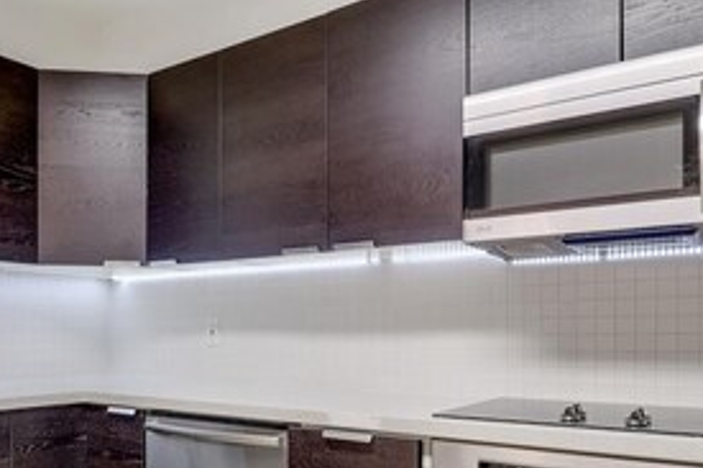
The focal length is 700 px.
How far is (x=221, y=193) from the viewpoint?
8.14 feet

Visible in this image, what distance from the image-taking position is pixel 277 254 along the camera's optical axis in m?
2.34

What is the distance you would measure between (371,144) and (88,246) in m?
1.20

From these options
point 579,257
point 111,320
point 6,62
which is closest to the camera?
point 579,257

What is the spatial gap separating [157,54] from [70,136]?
1.64 ft

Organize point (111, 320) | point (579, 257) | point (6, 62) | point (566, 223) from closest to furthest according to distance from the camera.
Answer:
point (566, 223), point (579, 257), point (6, 62), point (111, 320)

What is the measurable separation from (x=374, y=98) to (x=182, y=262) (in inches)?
36.5

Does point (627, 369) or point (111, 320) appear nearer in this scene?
point (627, 369)

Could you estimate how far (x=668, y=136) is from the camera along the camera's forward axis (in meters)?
1.75

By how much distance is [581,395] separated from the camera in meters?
2.09

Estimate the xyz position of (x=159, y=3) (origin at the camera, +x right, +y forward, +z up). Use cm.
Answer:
(-78, 283, 89)

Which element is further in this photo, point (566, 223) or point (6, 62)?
point (6, 62)

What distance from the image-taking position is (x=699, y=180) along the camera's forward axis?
1672 millimetres

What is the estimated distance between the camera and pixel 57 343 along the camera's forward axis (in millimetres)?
2928

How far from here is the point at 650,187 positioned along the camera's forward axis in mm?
1741

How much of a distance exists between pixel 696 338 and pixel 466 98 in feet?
2.92

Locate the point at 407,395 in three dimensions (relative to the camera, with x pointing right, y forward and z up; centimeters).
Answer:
(18, 233, -55)

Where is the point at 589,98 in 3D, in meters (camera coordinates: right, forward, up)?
(0.54, 1.81, 0.30)

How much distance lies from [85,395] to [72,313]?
79 cm

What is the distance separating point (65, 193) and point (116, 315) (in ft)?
2.38

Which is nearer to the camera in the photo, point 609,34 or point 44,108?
point 609,34

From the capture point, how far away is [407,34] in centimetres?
217

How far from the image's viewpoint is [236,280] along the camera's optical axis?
2787 mm
